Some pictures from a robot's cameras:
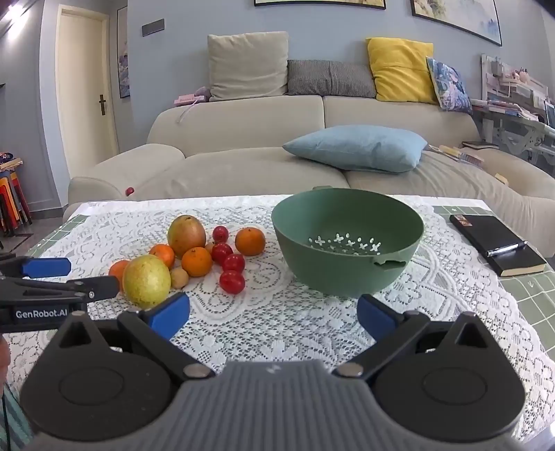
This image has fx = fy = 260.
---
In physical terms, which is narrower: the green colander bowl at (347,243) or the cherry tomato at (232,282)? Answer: cherry tomato
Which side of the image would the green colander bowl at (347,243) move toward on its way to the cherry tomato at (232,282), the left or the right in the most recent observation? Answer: left
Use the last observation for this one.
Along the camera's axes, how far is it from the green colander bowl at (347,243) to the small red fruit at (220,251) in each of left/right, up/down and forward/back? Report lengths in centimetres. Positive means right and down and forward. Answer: -19.5, 1.0, -4.3
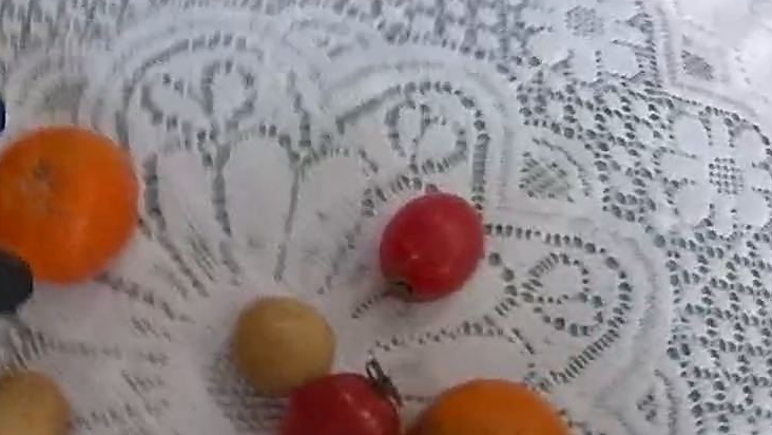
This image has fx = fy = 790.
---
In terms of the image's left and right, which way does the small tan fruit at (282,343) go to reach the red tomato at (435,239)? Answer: right
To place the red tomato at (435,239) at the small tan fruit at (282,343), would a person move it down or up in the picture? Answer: down
